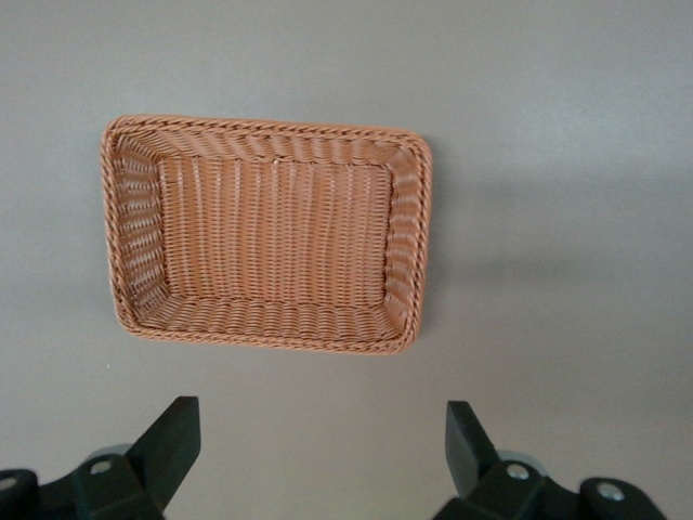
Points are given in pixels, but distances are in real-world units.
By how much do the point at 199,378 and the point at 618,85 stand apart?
61.9 cm

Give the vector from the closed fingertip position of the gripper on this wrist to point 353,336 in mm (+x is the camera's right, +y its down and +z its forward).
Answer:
(15, 21, 327)

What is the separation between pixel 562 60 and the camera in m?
0.461

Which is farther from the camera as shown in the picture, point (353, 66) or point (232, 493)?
point (232, 493)

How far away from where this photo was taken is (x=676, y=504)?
1.915ft

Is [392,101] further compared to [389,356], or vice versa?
[389,356]

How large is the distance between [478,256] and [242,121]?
1.019 feet

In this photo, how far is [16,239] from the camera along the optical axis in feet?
1.703

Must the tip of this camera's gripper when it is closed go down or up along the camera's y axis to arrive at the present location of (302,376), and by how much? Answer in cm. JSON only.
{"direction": "down", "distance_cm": 8.5}

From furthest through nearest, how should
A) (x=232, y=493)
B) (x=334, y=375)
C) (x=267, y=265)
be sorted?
(x=232, y=493) > (x=334, y=375) > (x=267, y=265)

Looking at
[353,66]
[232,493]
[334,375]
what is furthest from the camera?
[232,493]

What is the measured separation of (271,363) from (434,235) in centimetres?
26.6

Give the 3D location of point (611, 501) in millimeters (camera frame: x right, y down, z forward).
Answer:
(58, 52, 92)

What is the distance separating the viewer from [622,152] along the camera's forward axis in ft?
1.578

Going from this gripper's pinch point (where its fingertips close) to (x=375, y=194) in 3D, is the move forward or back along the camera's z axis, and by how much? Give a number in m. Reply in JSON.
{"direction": "forward", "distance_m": 0.329}

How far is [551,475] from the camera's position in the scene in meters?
0.578

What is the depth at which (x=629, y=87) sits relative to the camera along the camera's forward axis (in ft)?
1.527

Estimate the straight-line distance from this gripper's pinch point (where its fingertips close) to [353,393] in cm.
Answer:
40.8

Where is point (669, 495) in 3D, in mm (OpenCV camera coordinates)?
(445, 321, 581)

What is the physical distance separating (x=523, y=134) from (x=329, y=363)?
1.195 ft

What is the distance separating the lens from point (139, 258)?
0.485 meters

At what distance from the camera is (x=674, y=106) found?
0.469 meters

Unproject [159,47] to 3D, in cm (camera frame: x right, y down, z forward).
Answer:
(-21.3, -24.4, 46.6)

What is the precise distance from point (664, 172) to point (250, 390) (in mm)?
575

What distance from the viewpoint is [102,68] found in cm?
47.2

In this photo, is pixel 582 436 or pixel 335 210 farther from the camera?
pixel 582 436

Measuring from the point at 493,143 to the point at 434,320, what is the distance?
0.732 feet
